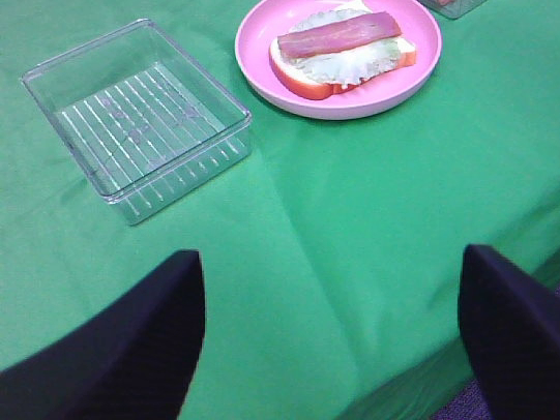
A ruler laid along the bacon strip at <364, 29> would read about 126 millimetres.
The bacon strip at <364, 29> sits 525 millimetres from the camera.
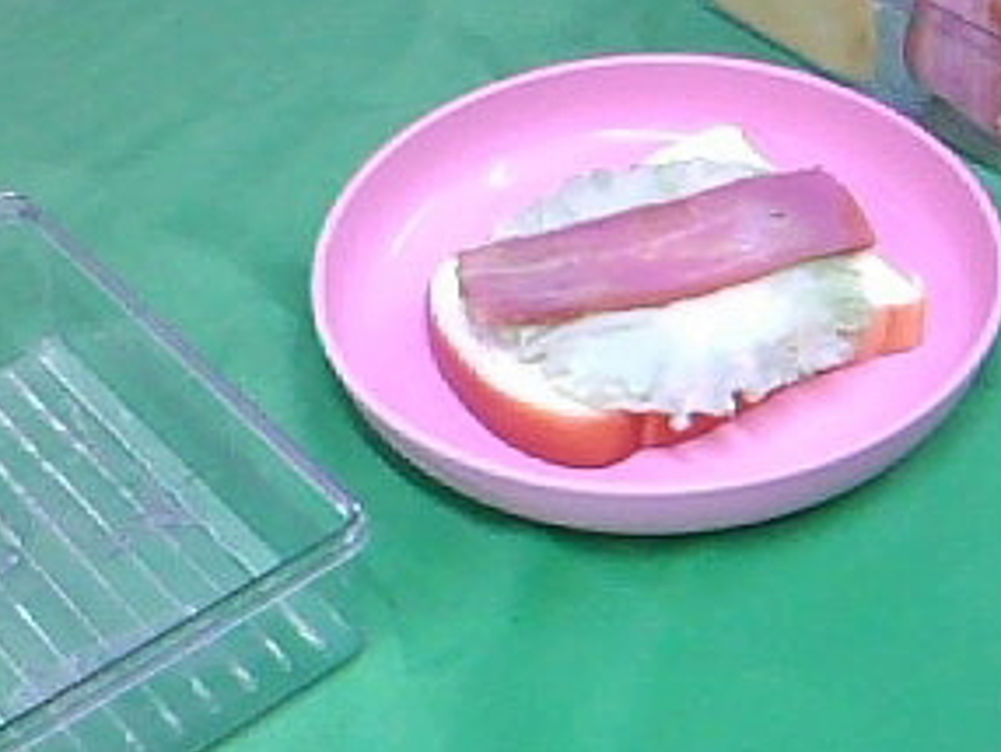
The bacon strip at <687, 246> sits 524 millimetres from the camera.
